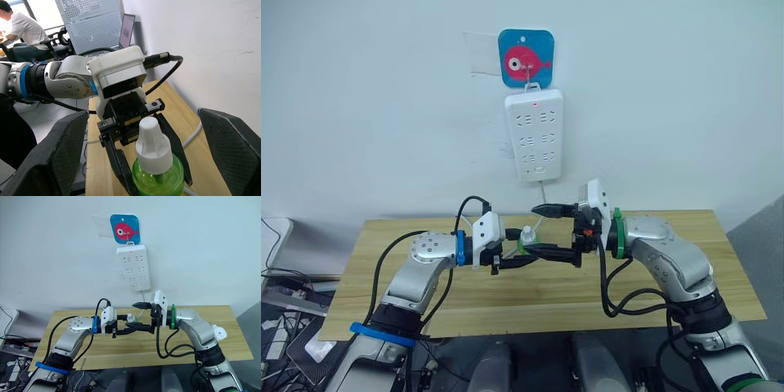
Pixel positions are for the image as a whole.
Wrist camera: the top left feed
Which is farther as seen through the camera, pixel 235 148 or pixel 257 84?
pixel 257 84

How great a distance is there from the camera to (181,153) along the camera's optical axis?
0.153m

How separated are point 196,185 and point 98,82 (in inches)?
10.46

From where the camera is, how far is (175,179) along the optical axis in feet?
0.406

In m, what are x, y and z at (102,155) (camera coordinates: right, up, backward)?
(-0.067, -0.137, -0.380)

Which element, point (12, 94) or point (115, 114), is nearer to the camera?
point (115, 114)

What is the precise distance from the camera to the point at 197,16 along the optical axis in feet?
1.124

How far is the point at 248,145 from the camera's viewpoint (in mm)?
61

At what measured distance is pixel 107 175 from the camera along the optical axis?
33.3cm

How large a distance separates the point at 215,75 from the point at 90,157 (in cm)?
33.8

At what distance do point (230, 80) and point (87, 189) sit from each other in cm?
34.7

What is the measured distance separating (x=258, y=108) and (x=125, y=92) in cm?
21.5

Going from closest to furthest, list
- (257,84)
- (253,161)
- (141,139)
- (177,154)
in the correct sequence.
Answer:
(253,161) < (141,139) < (177,154) < (257,84)

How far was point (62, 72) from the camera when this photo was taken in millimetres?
234

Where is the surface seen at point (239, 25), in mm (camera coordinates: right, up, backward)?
(167, 110, -240)

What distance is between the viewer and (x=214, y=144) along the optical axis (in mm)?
85

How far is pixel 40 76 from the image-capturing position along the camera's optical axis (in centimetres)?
24.2
